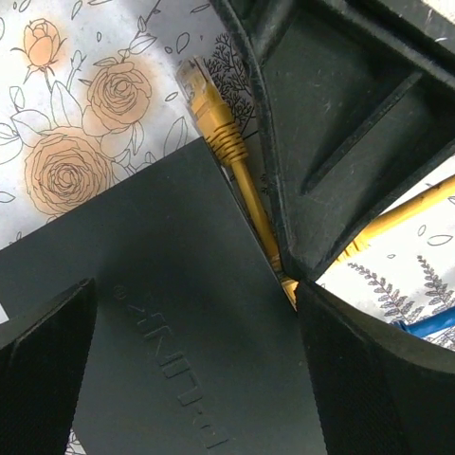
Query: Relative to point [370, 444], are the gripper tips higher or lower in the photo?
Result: higher
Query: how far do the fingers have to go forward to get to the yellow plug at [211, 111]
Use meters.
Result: 0.057
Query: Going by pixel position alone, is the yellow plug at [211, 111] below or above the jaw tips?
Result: above
